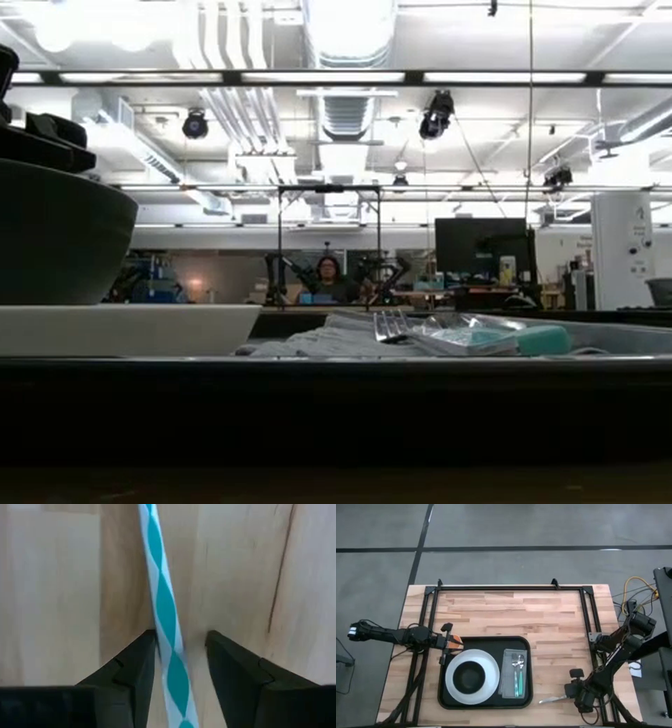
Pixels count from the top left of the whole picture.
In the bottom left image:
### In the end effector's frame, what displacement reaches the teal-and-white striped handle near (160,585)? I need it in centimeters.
1.2 centimetres to the left / 2.9 centimetres up / 0.2 centimetres forward

